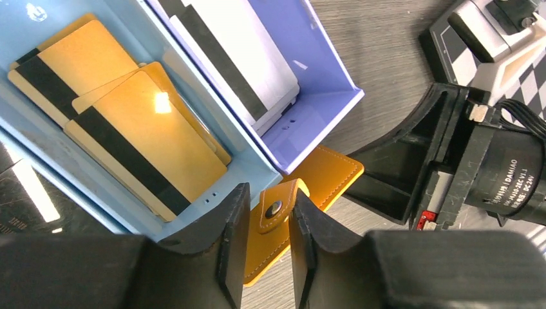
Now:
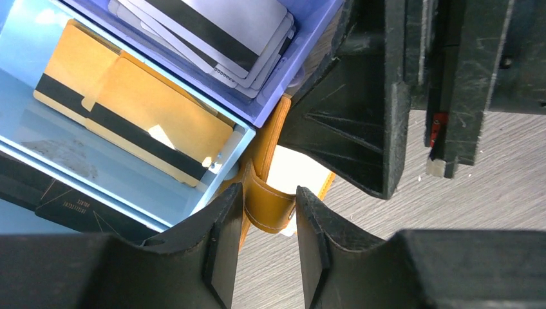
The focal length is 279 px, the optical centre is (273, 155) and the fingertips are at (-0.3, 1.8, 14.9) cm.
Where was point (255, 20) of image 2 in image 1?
[273, 82]
